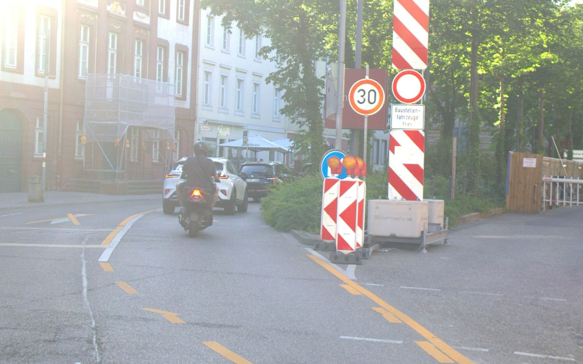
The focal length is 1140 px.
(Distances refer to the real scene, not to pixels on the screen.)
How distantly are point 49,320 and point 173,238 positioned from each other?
9.15 meters

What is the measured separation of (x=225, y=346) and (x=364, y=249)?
10.7 metres

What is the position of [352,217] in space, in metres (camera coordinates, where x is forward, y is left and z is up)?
(16.57, -0.88, -0.51)

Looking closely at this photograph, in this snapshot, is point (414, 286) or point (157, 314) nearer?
point (157, 314)

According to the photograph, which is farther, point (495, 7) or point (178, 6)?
point (178, 6)

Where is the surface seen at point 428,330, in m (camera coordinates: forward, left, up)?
(9.90, -1.18, -1.27)

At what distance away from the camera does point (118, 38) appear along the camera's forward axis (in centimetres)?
5078

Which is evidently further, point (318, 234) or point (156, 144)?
point (156, 144)

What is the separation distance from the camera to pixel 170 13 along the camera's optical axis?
183 feet

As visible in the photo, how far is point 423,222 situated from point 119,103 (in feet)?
104

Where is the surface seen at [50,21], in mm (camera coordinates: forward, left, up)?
(45610, 9652, 6389)

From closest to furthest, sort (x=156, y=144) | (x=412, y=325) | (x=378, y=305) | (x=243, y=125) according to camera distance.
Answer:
(x=412, y=325) < (x=378, y=305) < (x=156, y=144) < (x=243, y=125)

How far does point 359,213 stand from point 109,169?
112ft

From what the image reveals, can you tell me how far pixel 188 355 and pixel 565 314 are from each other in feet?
15.4

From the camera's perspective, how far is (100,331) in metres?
9.21

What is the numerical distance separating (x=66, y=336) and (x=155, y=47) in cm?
4595

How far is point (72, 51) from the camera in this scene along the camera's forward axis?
46.8m

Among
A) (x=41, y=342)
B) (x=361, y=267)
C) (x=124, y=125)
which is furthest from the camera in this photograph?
(x=124, y=125)

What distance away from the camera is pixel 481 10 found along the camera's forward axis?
112 feet

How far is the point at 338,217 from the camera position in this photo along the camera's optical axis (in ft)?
61.3

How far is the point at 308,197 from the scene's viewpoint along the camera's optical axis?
2281 centimetres

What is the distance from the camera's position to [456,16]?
120 feet

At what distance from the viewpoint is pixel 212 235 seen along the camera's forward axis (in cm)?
1990
